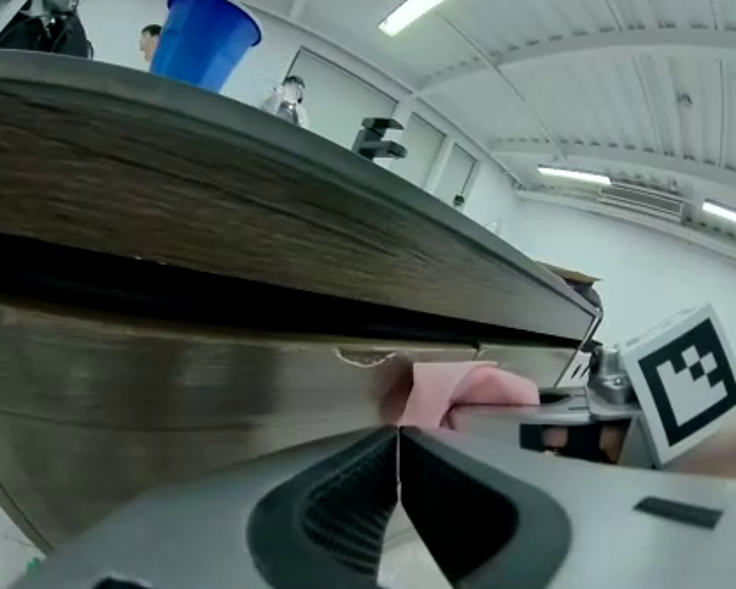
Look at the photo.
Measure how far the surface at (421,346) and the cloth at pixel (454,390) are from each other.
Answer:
~0.041 m
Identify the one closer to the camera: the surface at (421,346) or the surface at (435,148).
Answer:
The surface at (421,346)
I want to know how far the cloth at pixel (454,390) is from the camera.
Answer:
~0.181 m
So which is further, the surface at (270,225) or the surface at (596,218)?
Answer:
The surface at (596,218)
